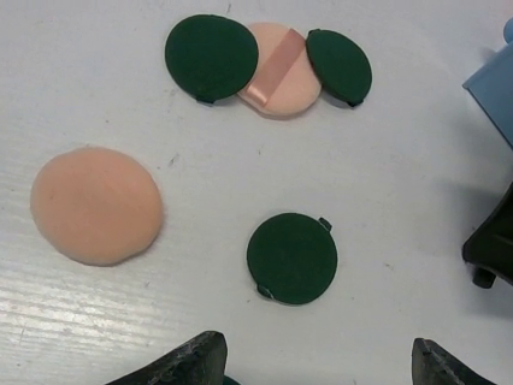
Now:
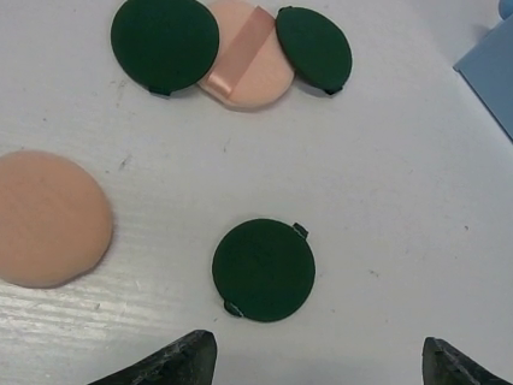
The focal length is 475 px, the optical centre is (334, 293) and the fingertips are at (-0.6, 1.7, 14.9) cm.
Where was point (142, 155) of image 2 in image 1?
[189, 154]
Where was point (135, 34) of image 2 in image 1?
[185, 50]
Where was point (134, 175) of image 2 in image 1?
[181, 171]
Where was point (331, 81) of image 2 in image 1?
[354, 94]
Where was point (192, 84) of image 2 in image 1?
[232, 94]
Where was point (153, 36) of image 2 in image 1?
[201, 52]
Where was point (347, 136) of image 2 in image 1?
[367, 143]
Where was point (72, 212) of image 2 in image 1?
[130, 200]
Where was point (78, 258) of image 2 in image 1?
[133, 241]
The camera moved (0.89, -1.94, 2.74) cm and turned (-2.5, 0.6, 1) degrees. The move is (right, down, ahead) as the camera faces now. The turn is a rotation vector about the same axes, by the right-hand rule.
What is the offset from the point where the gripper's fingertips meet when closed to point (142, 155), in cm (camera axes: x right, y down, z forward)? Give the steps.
Same point in image 1: (189, 154)
Lens distortion: small
With the camera's turn undone = (189, 154) rotated by (2.5, -0.6, -1) degrees = (179, 133)
Shift in x = 179 − 142 = 37 px
Pixels from centre = 179 − 334 = -155 px
Depth = (focal length × move right − pixels from centre × move ahead) / shift = (475 × 0.89 − (-155) × 2.74) / 37 = (422.75 − (-424.7)) / 37 = 847.45 / 37 = 22.9 cm
Right of the camera ≈ -9.4 cm
Down from the camera ≈ -6.7 cm
From the fingertips = (right, down, depth) − fingertips = (-9.4, -6.7, 22.9) − (-0.6, 1.7, 14.9) = (-8.8, -8.4, 8.0) cm
Between the fingers? no
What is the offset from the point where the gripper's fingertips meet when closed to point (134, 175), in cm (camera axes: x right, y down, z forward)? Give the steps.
Same point in image 1: (181, 171)
Lens distortion: small
With the camera's turn undone = (181, 171) rotated by (2.5, -0.6, -1) degrees = (171, 151)
Shift in x = 171 − 134 = 37 px
Pixels from centre = 171 − 334 = -163 px
Depth = (focal length × move right − pixels from centre × move ahead) / shift = (475 × 0.89 − (-163) × 2.74) / 37 = (422.75 − (-446.62)) / 37 = 869.37 / 37 = 23.5 cm
Right of the camera = (x − centre x) × depth / focal length = (134 − 334) × 23.5 / 475 = -9.9 cm
Down from the camera = (y − centre y) × depth / focal length = (175 − 293) × 23.5 / 475 = -5.8 cm
From the fingertips = (right, down, depth) − fingertips = (-9.9, -5.8, 23.5) − (-0.6, 1.7, 14.9) = (-9.3, -7.5, 8.6) cm
Between the fingers? no
